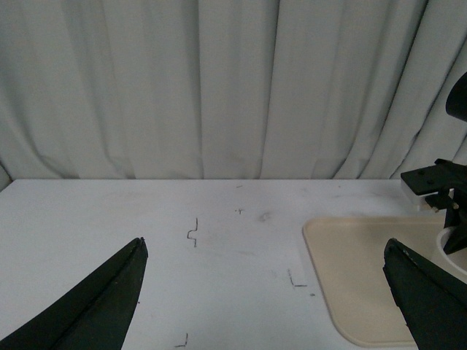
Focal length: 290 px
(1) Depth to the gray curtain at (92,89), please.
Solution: 49.3 cm
